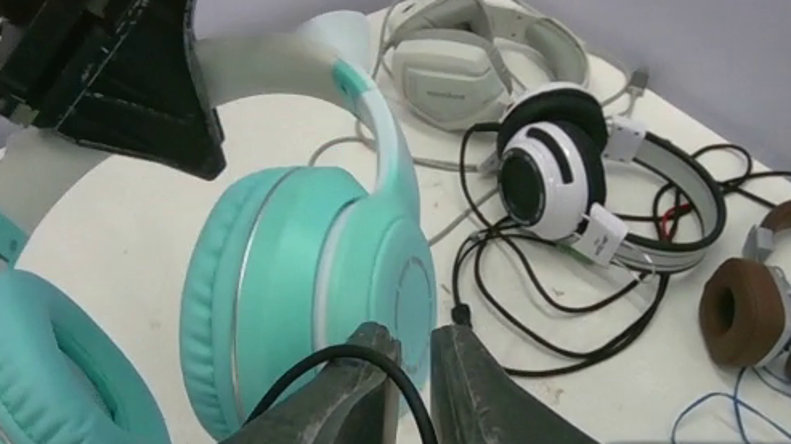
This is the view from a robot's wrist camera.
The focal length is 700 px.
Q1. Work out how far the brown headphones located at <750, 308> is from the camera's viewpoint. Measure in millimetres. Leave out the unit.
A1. 492

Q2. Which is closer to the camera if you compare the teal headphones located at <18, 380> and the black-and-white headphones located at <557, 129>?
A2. teal headphones

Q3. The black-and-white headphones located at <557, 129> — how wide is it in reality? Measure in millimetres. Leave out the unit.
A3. 199

